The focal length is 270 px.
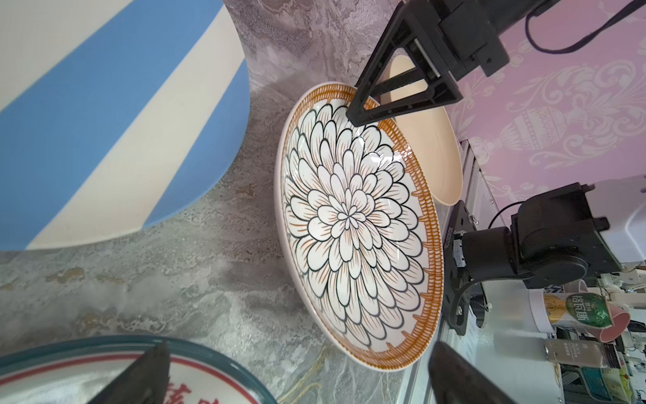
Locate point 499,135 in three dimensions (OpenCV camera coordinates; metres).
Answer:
(0.364, -0.129, 0.596)

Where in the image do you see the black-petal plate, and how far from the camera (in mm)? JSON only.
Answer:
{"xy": [355, 225], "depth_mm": 237}

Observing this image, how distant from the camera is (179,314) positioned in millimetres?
126

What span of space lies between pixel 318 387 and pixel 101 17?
241mm

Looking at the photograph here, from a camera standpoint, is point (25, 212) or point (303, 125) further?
point (303, 125)

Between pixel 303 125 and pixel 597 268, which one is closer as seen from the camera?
pixel 303 125

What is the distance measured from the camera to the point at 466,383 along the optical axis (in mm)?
80

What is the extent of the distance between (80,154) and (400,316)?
0.775 ft

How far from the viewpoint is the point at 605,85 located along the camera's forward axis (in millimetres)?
493

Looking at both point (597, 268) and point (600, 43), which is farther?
point (600, 43)

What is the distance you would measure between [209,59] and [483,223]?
1.828 ft

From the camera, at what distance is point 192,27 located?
0.555ft

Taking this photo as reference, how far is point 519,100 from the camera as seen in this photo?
55.1 centimetres

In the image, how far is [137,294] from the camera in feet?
0.380

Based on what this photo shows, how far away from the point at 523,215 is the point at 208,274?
0.355 m

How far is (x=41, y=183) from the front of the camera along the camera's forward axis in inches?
3.85

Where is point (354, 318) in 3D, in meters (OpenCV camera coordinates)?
(0.022, 0.080, 0.199)

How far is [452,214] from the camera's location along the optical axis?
0.437 metres
